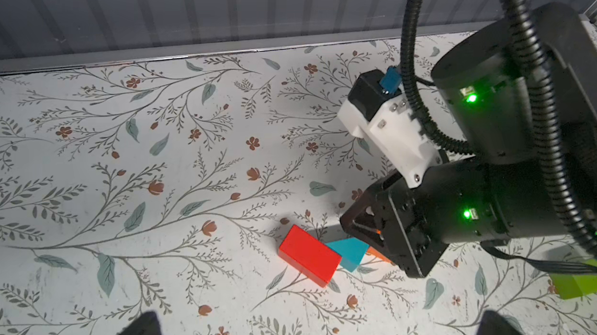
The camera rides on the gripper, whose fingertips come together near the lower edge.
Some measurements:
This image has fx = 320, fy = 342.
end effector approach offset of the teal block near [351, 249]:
18.4 cm
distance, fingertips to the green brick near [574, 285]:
39.0 cm
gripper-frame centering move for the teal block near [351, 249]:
3.4 cm right and 14.8 cm down
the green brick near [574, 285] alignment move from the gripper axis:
28.0 cm right and 19.9 cm down
